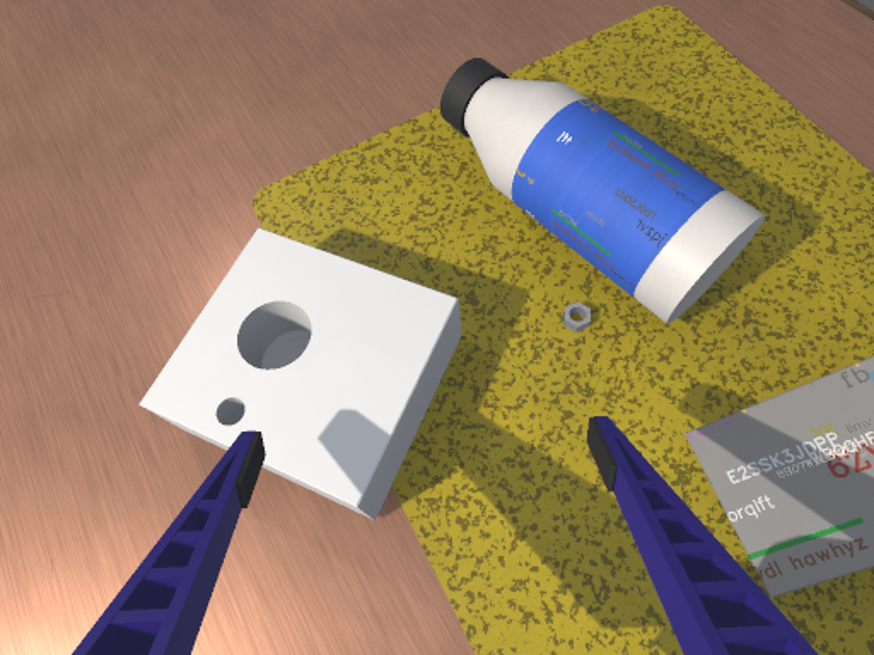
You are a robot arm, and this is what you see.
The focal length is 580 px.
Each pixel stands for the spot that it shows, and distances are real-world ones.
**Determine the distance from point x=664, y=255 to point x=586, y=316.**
1.6 in

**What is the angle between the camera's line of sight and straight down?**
26°

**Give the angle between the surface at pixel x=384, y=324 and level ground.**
0°

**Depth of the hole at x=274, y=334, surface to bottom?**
1.0 in

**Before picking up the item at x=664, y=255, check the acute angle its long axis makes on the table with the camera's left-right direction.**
48°

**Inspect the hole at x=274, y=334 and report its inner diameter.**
1.0 in

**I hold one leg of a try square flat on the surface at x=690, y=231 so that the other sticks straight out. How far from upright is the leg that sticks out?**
22°

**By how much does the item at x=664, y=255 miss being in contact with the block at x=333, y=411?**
2.0 in

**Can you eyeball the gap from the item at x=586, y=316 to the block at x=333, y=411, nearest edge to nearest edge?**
1.6 in

